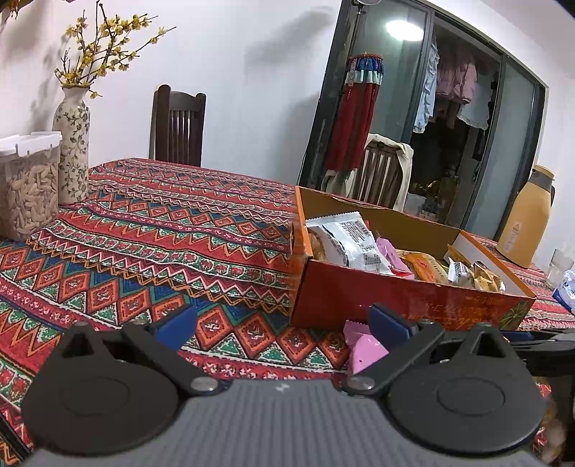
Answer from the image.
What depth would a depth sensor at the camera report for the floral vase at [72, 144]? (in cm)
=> 29.7 cm
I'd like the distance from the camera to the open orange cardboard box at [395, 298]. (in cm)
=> 21.2 cm
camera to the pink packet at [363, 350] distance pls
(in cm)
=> 19.0 cm
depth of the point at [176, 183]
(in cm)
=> 52.7 cm
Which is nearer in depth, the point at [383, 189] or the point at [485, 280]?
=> the point at [485, 280]
